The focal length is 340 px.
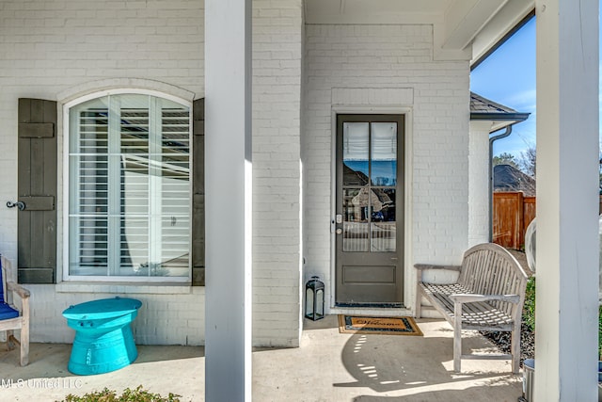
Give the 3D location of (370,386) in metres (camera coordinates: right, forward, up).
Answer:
(0.48, 2.39, -1.29)

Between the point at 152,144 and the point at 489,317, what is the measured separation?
10.6ft

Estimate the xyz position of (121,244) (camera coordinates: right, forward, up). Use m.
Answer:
(-1.66, 3.18, -0.40)

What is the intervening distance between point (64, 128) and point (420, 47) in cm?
367

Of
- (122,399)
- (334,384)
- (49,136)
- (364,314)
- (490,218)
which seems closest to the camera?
(122,399)

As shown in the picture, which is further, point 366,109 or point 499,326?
point 366,109

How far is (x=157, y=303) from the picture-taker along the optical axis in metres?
3.08

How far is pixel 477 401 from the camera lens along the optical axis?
2.23 m

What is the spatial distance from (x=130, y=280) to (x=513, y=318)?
3.24m

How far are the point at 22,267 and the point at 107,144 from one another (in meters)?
1.32

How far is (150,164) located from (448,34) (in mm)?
3241

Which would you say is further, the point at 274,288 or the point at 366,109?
the point at 366,109

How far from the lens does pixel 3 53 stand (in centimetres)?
311

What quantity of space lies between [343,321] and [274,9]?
307 centimetres

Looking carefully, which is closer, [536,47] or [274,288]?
[536,47]

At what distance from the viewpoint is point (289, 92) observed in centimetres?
305

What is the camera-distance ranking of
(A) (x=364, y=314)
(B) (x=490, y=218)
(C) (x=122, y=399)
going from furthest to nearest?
(B) (x=490, y=218)
(A) (x=364, y=314)
(C) (x=122, y=399)

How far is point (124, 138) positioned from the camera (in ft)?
10.4

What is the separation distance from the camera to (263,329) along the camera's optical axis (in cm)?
304

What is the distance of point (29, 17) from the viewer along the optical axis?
10.2 ft

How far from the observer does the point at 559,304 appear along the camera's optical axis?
1461 millimetres

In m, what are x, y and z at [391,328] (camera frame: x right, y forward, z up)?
(0.90, 3.41, -1.27)

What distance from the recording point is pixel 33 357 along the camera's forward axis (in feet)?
9.21
